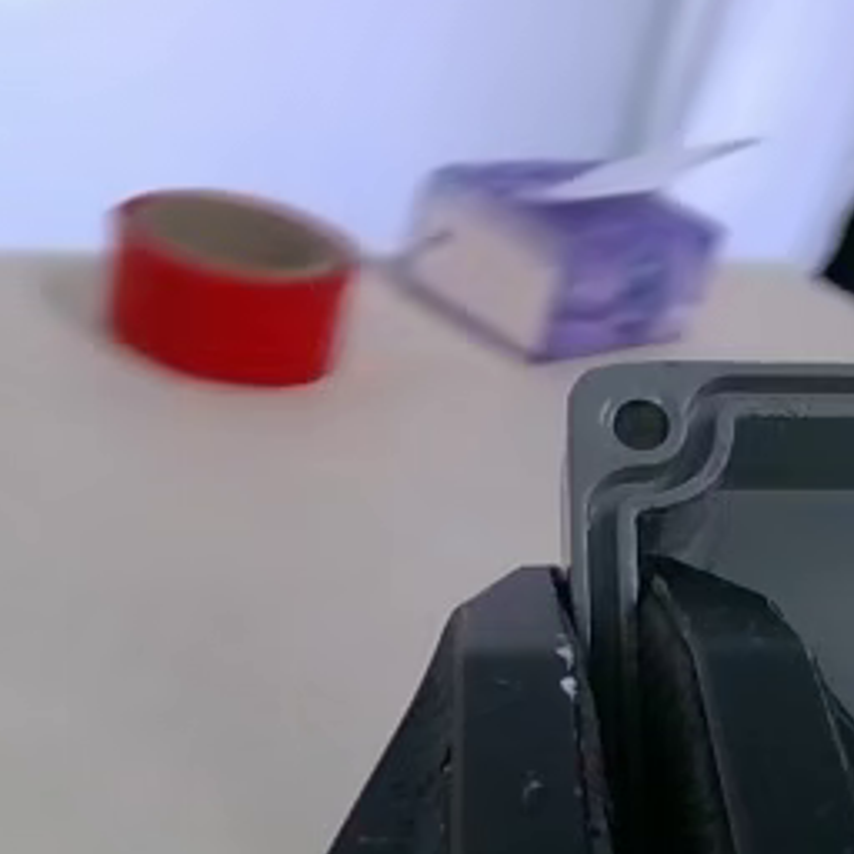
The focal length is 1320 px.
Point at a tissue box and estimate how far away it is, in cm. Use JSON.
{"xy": [568, 261], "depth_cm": 59.2}
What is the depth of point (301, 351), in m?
0.524
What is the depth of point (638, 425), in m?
0.099
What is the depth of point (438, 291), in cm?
63.2
